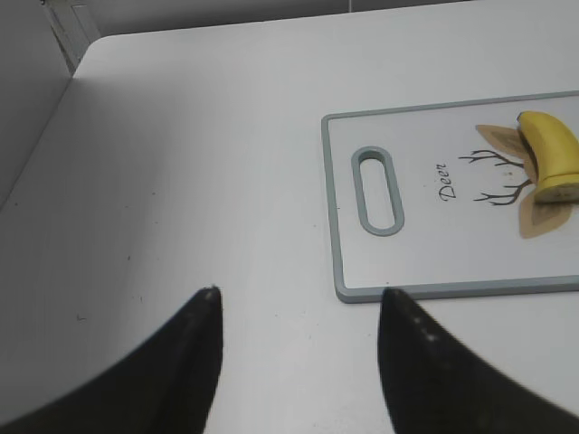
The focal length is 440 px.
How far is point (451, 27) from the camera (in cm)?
58.7
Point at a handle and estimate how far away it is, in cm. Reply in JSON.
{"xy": [371, 153], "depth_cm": 45.1}
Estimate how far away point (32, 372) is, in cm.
34.3
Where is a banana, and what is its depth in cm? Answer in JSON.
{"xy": [554, 144], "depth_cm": 40.0}
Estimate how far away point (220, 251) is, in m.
0.397
